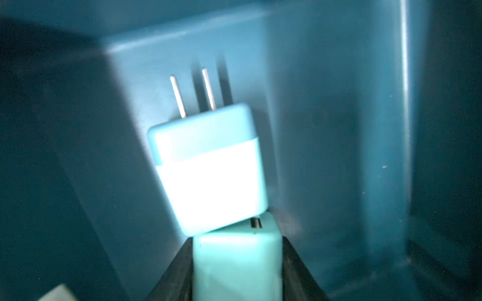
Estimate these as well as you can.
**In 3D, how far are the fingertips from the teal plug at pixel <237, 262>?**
Around 25 millimetres to the teal plug at pixel <237, 262>.

